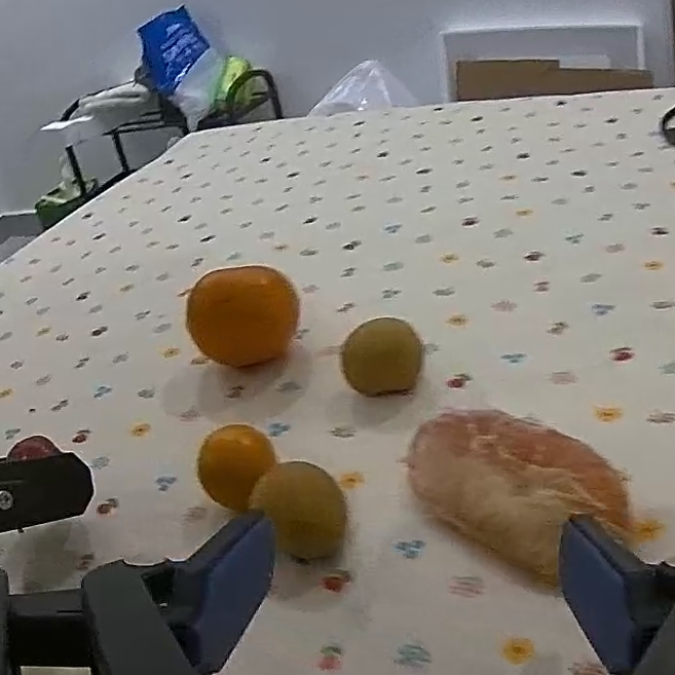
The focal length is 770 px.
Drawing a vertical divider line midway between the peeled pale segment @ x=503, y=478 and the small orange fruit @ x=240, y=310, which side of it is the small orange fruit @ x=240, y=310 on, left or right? Left.
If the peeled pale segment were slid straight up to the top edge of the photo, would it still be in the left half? No.
